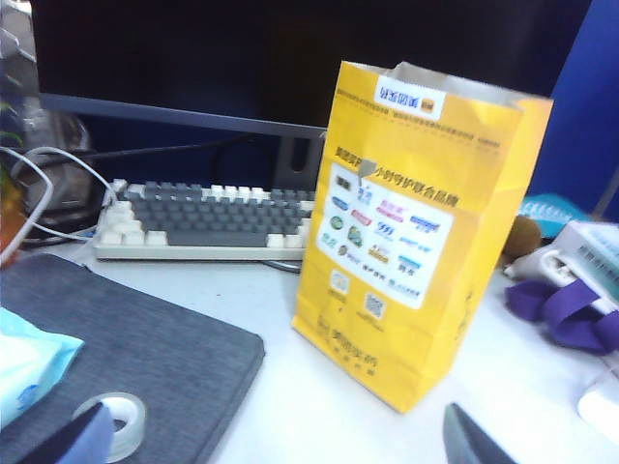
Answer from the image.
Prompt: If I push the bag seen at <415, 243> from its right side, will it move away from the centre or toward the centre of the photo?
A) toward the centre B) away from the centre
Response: A

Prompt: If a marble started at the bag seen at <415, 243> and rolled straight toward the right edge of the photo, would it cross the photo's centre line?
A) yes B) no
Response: B

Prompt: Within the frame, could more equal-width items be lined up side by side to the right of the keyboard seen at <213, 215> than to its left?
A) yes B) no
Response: A

